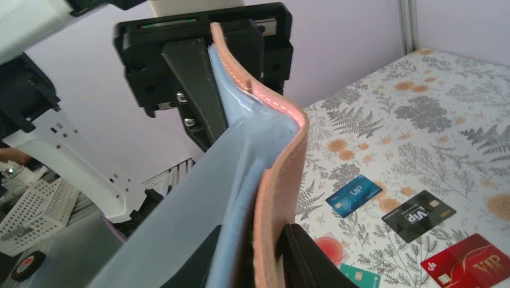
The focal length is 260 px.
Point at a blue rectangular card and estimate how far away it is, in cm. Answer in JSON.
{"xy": [360, 190], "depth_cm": 45.4}
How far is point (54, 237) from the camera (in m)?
0.781
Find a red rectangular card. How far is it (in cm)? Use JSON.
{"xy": [470, 265], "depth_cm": 31.0}
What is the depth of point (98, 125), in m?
0.679
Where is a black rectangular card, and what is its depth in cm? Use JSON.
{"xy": [424, 211], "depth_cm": 38.1}
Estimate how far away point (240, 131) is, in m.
0.108
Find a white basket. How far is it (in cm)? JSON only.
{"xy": [50, 202], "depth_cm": 78.7}
